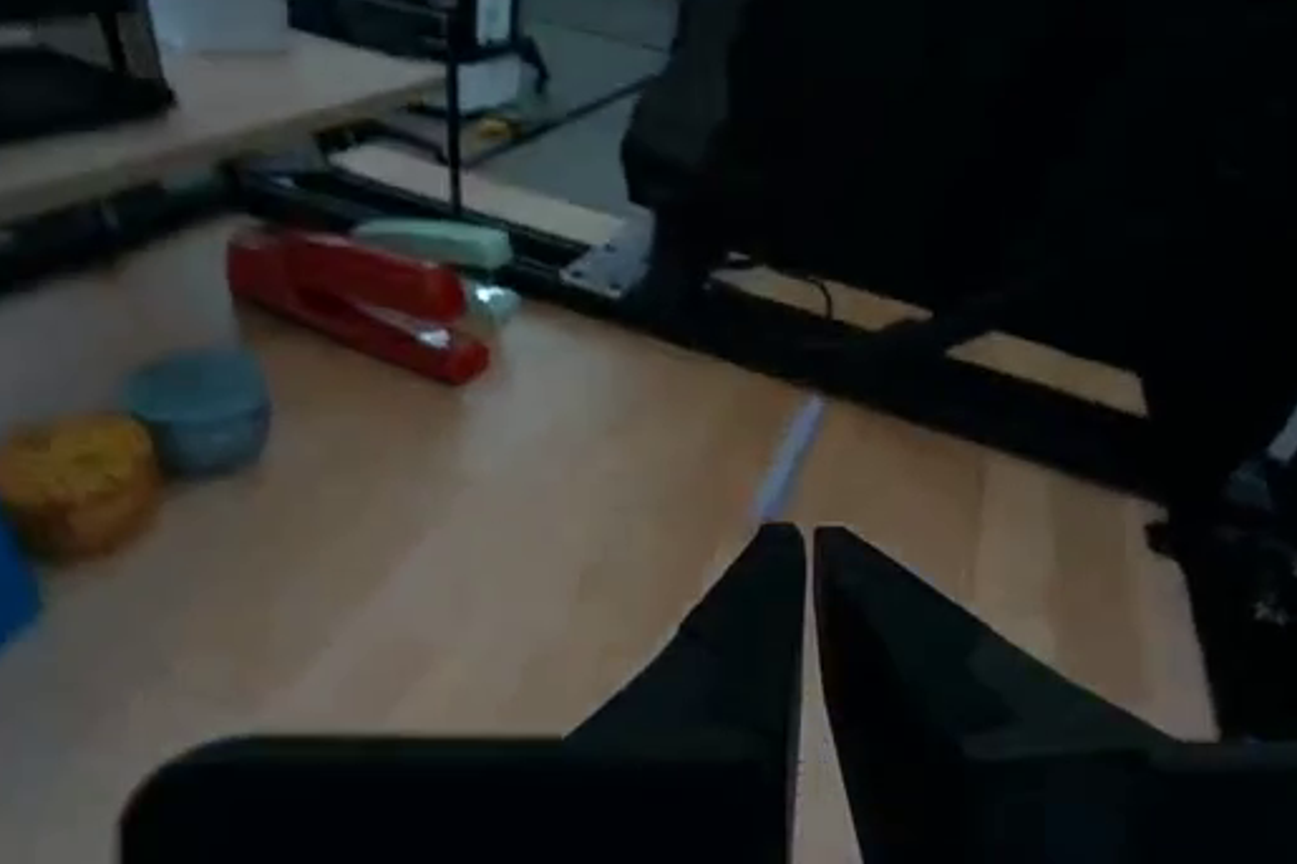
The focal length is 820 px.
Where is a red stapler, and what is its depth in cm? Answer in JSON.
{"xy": [384, 301], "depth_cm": 49.7}
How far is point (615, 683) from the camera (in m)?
0.35
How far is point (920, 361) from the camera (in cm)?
55.5
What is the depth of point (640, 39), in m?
3.81
